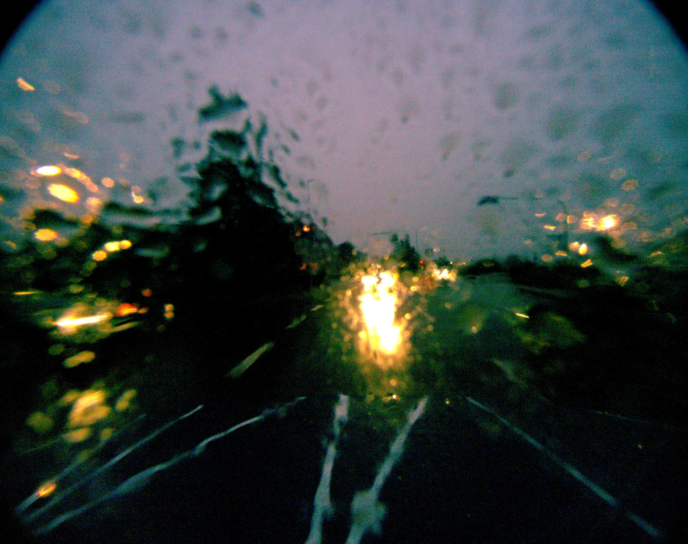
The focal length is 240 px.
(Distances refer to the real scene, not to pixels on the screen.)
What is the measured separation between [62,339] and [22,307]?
245cm

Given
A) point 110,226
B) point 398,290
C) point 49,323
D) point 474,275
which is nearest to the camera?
point 49,323

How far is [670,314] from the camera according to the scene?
2336 millimetres

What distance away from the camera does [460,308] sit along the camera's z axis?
9851mm

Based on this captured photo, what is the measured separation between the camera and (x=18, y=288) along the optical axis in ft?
79.4

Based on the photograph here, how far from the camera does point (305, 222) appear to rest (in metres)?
41.9

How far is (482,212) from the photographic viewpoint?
15510 mm

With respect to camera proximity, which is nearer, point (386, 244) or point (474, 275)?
point (386, 244)

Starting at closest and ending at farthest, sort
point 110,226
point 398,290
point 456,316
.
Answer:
point 456,316 < point 398,290 < point 110,226

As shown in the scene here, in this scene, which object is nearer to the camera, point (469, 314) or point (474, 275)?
point (469, 314)

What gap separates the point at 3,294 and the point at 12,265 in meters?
14.8

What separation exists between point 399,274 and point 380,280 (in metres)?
24.1

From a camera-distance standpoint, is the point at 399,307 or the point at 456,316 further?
the point at 399,307

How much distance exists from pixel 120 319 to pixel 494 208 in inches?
719

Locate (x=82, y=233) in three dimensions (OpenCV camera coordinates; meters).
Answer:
(-32.05, -5.08, 29.50)

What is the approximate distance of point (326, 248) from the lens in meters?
42.4

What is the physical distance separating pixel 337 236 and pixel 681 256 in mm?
45340

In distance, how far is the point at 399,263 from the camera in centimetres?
4100

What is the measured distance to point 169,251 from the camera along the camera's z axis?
21.2 metres

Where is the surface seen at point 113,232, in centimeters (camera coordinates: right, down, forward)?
(-3083, -554, 3214)

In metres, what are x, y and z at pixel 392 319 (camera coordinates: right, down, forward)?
(1.61, 1.52, 8.25)

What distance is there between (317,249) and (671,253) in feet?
165

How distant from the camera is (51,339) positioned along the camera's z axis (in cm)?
436
